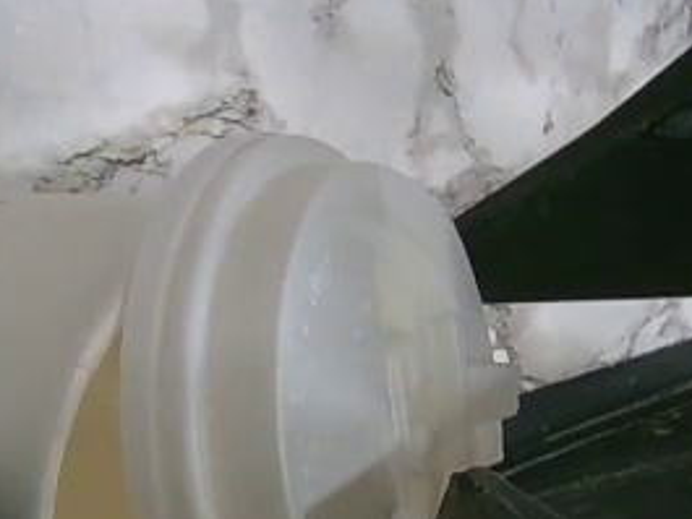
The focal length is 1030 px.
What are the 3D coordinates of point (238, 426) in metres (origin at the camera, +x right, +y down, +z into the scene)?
(-0.013, 0.020, 0.123)

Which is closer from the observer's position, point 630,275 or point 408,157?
point 630,275

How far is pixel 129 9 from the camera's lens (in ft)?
0.831

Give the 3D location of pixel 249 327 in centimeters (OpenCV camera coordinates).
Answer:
(-1.2, 0.8, 12.6)

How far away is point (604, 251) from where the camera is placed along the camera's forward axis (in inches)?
7.63

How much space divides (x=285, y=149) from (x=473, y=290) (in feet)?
0.139

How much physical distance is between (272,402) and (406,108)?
228 mm

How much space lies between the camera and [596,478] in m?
0.144

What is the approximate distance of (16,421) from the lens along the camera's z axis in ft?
0.405

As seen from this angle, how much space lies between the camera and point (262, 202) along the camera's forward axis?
0.137m

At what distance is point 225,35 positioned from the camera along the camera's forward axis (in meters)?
0.278

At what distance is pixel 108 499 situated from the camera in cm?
12.1

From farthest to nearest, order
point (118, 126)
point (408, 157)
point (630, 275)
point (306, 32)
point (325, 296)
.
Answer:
point (408, 157) > point (306, 32) > point (118, 126) > point (630, 275) > point (325, 296)

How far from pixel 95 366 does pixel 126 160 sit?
146 mm

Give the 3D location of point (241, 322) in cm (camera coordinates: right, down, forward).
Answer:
(-1.3, 0.8, 12.6)

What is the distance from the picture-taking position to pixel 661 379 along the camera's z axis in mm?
532

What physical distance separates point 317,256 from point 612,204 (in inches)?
2.79

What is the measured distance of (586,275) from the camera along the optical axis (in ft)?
0.649

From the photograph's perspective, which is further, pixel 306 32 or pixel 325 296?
pixel 306 32

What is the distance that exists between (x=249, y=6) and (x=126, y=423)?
0.615ft

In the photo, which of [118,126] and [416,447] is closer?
[416,447]

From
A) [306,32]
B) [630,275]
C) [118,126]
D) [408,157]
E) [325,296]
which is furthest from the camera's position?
[408,157]
